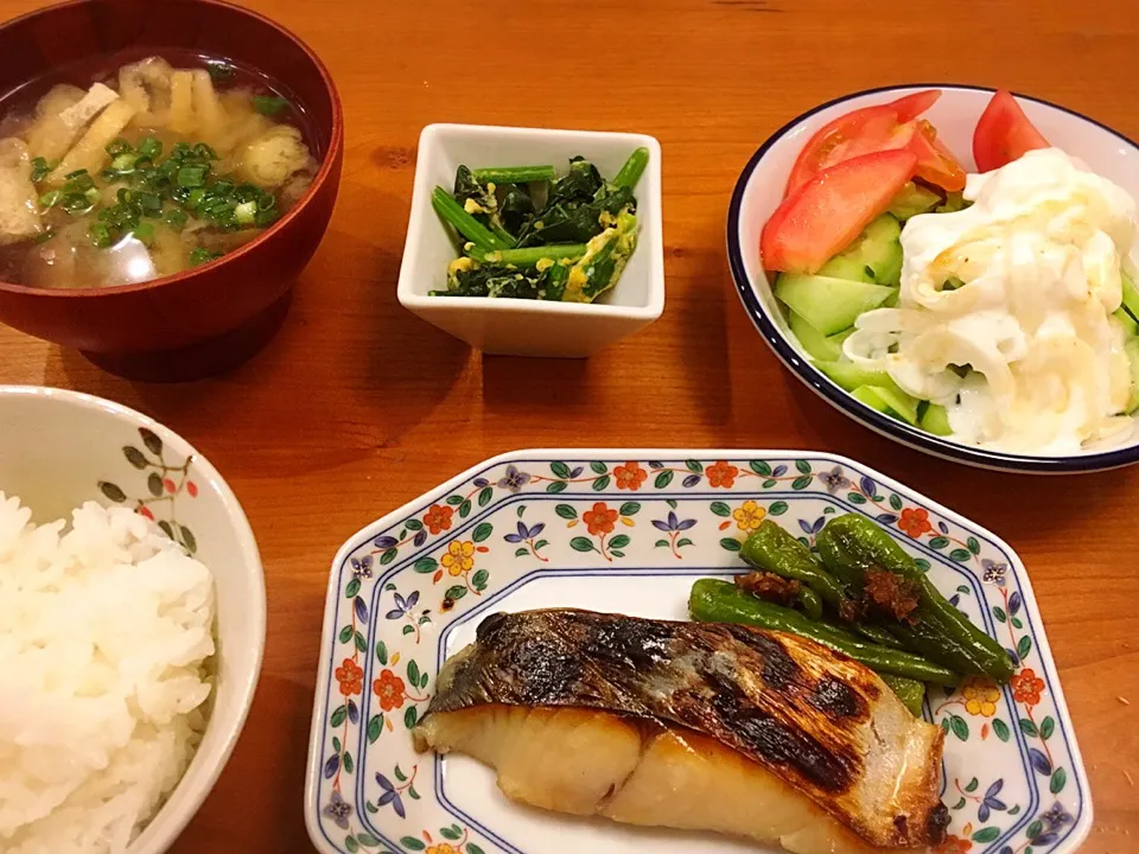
Input: Need depth of the spinach with egg from the camera. Measure in cm.
Output: 40.5 cm
Input: hey which is further back, the tomato slice at <878, 139> or the ceramic dish at <517, 312>
Output: the tomato slice
Input: Need to know how much deeper the spot at pixel <753, 101> is than the spot at pixel <482, 733>. Measure in cm.
Output: 15.4 cm
Input: Given 19 cm, is the cucumber slice at <828, 299> nearer the camera than that?
Output: no
Input: Please report the distance between the lens and the spot at pixel <180, 174>. Measure in cm.
Output: 38.1 cm
Input: Not the pixel distance, the real one: how far is the cucumber slice at <828, 299> from the ceramic dish at <517, 312> in cm?
Output: 10.5 cm
Input: What's the distance to the spot at pixel <619, 208> from the camera position in cm?
Output: 40.4 cm
Input: what is distance between the spinach with egg at <540, 229> and the spot at pixel <180, 174>
Measure in cm.
Output: 10.8 cm
